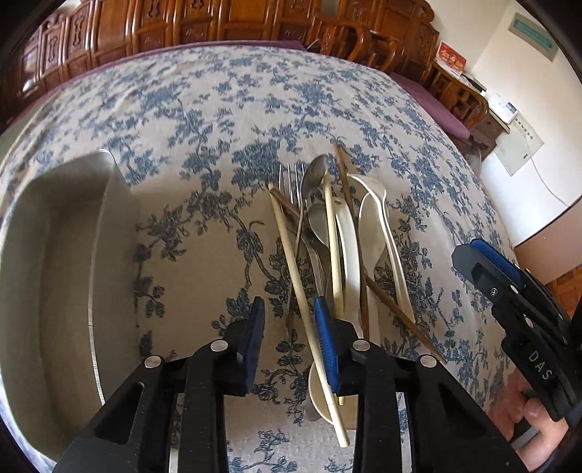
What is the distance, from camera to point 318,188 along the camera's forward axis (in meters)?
0.186

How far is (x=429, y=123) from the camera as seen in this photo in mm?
363

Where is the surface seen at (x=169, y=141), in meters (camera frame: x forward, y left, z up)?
(0.187, 0.125, 0.110)

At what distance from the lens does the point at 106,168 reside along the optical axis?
0.115 m

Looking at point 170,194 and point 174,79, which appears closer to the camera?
point 170,194

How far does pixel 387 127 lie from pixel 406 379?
13.42 inches

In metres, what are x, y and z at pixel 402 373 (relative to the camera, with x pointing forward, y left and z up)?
(0.062, -0.039, -0.044)

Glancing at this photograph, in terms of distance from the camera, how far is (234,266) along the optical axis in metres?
0.150

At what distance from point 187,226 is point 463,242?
0.977ft

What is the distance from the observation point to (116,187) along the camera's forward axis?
0.106 metres

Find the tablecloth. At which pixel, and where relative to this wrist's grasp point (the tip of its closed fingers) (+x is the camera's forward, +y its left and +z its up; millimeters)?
(204, 109), offset (89, 104, 202)

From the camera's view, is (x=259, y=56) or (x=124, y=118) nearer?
(x=124, y=118)

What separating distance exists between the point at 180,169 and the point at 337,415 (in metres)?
0.215

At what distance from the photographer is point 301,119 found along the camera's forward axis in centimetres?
24.2

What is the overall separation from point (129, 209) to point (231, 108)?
17.9 cm

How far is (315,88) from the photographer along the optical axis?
0.296 metres

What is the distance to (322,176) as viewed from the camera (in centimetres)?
18.6

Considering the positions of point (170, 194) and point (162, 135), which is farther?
point (162, 135)
